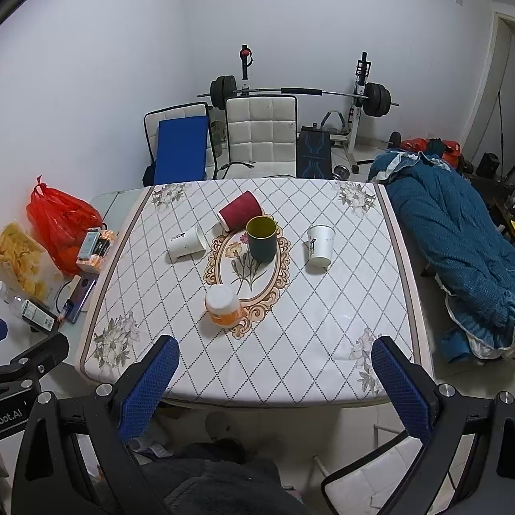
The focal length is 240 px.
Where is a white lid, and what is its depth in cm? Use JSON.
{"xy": [222, 306], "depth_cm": 47.5}
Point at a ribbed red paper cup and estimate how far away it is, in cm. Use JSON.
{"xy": [238, 214], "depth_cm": 65.6}
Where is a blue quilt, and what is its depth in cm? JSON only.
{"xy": [462, 253], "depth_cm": 102.6}
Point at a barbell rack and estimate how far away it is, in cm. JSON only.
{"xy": [300, 91], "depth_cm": 165.5}
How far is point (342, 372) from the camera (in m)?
0.480
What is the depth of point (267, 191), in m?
0.793
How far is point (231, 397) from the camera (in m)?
0.455
